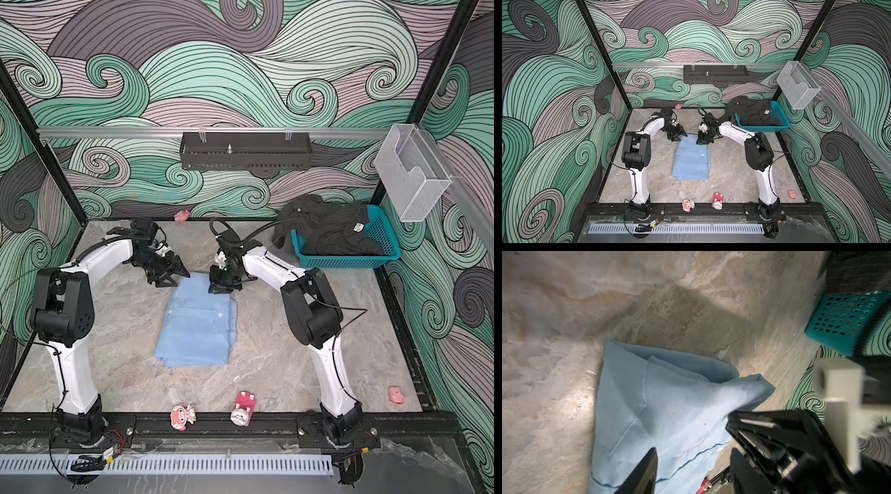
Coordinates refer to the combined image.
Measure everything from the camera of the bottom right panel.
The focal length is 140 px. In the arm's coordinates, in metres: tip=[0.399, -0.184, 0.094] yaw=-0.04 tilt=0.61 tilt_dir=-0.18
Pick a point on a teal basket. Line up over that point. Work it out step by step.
Teal basket: at (839, 320)
Spot straight below the gripper: (648, 390)
Error right in the picture ≈ 0.413 m
Error up in the picture ≈ 0.035 m
Picture right, in the arm's axes = (cos(yaw), sin(yaw)) = (cos(-0.04), sin(-0.04)) = (0.999, -0.040)
Picture up, in the arm's axes = (-sin(yaw), cos(yaw)) = (0.040, 0.999)
Move = error right · picture right + error up · picture up = 0.413 · (0.999, -0.040) + 0.035 · (0.040, 0.999) = (0.414, 0.018) m
Target = tip + move = (0.399, -0.184) + (0.414, 0.018) = (0.813, -0.166) m
Length of the move = √(0.414² + 0.018²) = 0.414 m
Lined up to begin with (within 0.02 m)? 0.414 ≥ 0.02, so no
